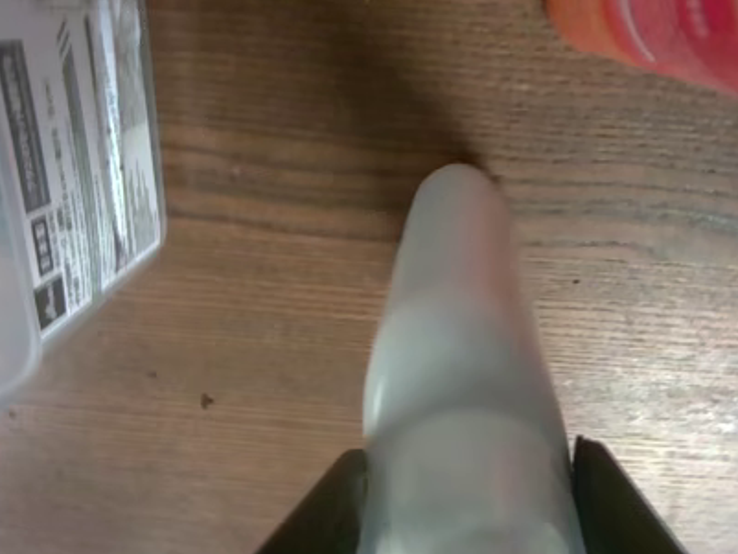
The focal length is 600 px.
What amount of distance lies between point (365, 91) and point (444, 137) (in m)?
0.025

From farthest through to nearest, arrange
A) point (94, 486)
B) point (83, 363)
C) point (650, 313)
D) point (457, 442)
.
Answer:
point (94, 486)
point (83, 363)
point (650, 313)
point (457, 442)

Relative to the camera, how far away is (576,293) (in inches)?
7.03

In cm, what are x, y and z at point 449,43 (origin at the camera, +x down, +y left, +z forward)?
(-6.2, -2.2, 15.6)

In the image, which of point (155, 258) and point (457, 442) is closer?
point (457, 442)

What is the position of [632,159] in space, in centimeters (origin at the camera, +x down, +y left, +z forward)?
(-3.3, -7.4, 16.0)

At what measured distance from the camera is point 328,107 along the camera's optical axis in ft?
0.553

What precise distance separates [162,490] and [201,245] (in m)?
0.104

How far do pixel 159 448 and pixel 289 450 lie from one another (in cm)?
4.8

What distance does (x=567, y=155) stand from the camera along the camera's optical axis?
0.533 feet

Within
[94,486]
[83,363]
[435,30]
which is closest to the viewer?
[435,30]

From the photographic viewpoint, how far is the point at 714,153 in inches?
6.10

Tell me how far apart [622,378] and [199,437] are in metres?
0.149

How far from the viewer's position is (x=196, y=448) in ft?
0.743

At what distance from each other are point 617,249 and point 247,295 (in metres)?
0.116

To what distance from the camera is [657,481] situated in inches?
7.95

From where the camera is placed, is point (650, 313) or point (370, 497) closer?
point (370, 497)

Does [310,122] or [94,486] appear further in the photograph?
[94,486]

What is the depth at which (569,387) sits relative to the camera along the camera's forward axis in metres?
0.192

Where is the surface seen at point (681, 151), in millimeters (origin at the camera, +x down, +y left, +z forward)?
(-35, -88, 156)

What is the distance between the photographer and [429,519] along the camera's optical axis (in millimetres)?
78

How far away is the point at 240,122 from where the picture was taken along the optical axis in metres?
0.174

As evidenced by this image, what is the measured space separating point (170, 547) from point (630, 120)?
0.232m
